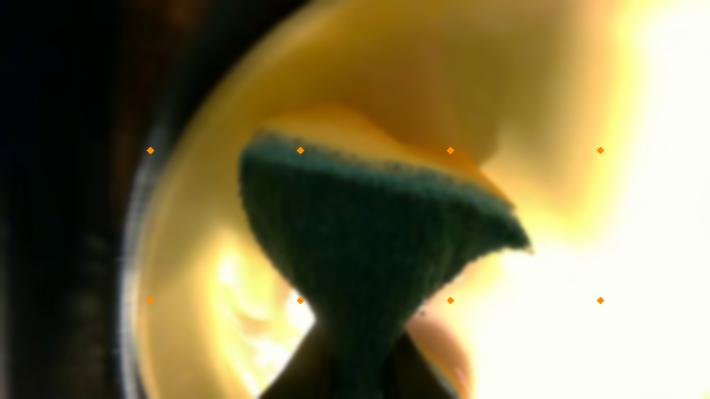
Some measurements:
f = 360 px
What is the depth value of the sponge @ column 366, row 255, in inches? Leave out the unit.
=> 3.0
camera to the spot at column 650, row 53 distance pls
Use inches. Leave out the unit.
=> 3.4
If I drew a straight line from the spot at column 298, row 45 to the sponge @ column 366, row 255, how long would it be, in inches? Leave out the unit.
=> 2.0
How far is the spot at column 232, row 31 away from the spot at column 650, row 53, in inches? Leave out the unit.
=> 3.9
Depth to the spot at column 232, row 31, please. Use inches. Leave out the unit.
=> 3.2
